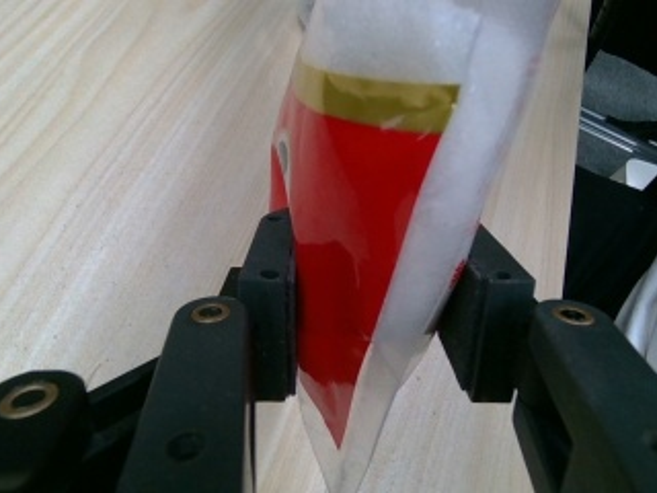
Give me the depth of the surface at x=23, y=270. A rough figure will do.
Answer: 17 cm
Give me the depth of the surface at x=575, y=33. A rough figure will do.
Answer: 32 cm
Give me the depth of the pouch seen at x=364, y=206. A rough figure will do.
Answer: 7 cm
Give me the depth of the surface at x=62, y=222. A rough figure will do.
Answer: 18 cm
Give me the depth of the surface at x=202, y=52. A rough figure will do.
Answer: 24 cm
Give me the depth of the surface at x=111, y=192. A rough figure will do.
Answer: 19 cm
